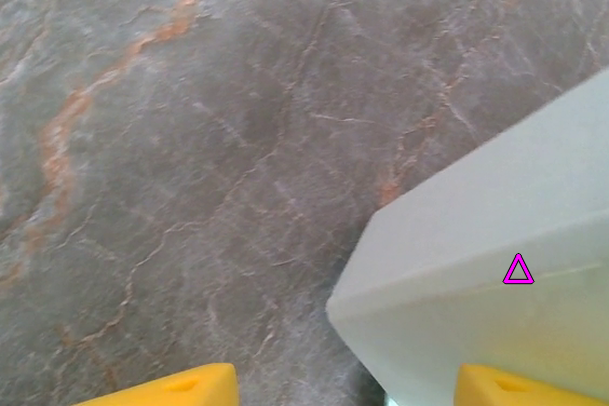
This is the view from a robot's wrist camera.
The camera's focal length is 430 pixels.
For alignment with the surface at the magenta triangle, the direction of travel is right.
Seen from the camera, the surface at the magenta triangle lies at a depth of 68 mm.
